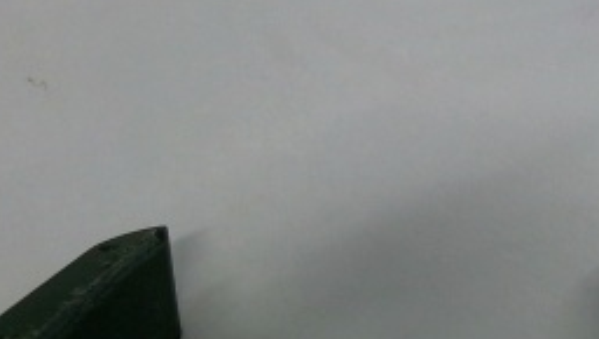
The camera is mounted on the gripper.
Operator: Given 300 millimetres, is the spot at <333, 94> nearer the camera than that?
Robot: Yes.
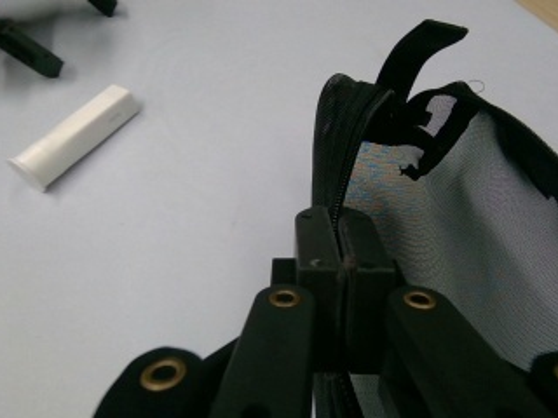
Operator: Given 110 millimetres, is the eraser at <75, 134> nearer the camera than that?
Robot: No.
